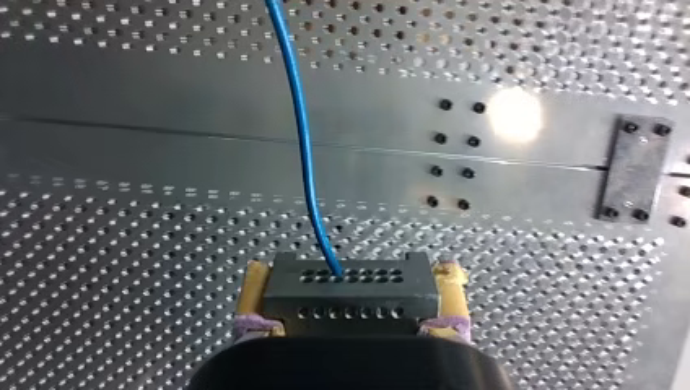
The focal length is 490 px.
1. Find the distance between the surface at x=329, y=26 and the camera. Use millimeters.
Roughly 428 mm.
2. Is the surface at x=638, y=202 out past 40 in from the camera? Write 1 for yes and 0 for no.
0
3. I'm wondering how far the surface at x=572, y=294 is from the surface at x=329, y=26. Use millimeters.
Roughly 357 mm.
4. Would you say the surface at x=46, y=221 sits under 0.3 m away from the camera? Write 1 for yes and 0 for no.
0
